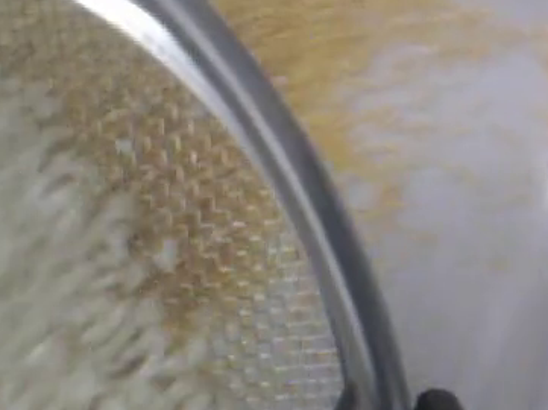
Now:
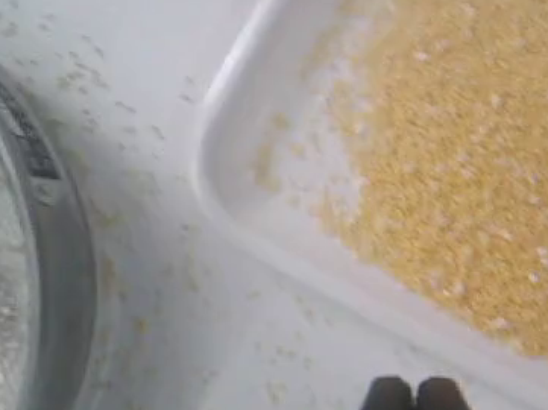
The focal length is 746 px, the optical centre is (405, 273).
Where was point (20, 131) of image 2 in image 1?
out of view
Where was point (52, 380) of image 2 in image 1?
out of view
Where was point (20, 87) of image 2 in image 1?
out of view
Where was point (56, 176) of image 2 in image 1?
out of view
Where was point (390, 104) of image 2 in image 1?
out of view
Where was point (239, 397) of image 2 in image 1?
out of view
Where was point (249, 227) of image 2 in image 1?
out of view
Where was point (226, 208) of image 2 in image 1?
out of view
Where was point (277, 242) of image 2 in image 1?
out of view
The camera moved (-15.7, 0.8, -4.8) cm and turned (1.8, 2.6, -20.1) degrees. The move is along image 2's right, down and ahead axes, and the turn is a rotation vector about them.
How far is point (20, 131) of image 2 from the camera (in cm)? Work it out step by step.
Match in image 1: out of view, so can't triangulate
Depth by eye ~ 22.2 cm
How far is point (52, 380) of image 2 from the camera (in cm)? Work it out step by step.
Match in image 1: out of view, so can't triangulate
Depth by eye ~ 23.2 cm
